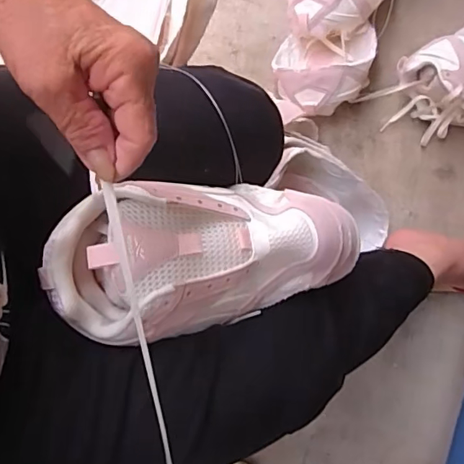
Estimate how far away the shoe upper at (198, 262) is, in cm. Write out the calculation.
Endpoints: (40, 282), (352, 217)
Physical span ≈ 25.1 cm
Span in pixels = sqrt((352 - 40)^2 + (282 - 217)^2) = 319 px
Focal length ≈ 490 px
Distance from the camera = focal length * physical span / span in pixels = 490 * 25.1 / 319 = 38.6 cm
